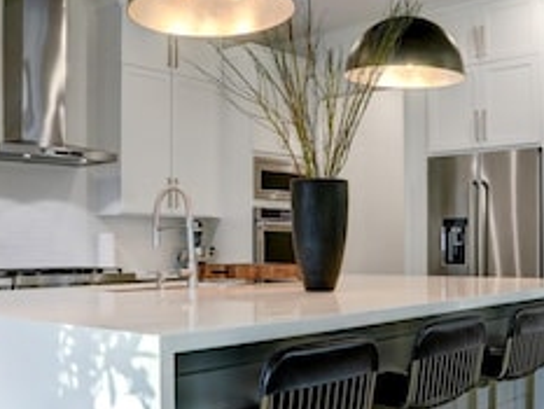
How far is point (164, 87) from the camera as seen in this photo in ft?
18.0

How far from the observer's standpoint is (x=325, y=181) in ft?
9.02

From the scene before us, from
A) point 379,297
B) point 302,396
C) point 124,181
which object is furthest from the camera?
point 124,181

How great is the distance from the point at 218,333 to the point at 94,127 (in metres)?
4.01

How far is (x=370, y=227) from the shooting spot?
7.05 m

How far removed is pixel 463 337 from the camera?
2422mm

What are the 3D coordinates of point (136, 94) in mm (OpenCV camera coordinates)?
(-918, -740, 5292)

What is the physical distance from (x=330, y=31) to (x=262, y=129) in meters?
1.02

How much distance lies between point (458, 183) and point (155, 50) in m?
2.33

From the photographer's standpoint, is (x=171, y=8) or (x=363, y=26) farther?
(x=363, y=26)

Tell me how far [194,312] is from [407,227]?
3.94 metres

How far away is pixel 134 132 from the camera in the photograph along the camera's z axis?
5.26 meters

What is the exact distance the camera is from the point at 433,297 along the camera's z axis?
2.50m

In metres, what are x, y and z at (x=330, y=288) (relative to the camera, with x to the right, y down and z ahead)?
(0.22, 0.31, 2.81)

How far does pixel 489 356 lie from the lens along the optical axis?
2847 mm

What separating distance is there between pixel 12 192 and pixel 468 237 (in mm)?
3088

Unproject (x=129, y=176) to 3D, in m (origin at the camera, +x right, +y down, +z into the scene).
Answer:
(-0.96, -0.18, 5.22)

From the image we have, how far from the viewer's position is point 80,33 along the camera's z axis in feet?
17.8

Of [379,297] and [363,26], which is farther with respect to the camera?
[363,26]

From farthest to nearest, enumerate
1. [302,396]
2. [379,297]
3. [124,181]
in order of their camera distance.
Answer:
[124,181] > [379,297] > [302,396]

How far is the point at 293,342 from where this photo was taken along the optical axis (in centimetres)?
227

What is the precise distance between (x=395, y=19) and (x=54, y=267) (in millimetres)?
3007

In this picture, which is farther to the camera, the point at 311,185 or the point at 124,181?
the point at 124,181
